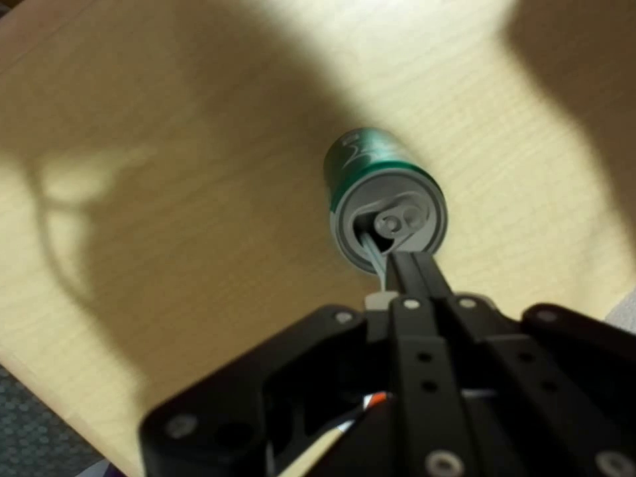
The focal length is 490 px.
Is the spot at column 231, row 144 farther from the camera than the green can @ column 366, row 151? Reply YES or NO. YES.
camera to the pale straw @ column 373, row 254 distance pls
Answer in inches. Maybe 8.8 inches.
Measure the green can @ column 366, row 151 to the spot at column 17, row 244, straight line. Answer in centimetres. Approximately 25.2 centimetres.
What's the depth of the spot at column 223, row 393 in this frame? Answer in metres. That's 0.094 metres.
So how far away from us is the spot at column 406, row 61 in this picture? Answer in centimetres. Estimated at 29.8 centimetres.
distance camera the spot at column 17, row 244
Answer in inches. The spot at column 17, row 244 sits about 13.3 inches away.
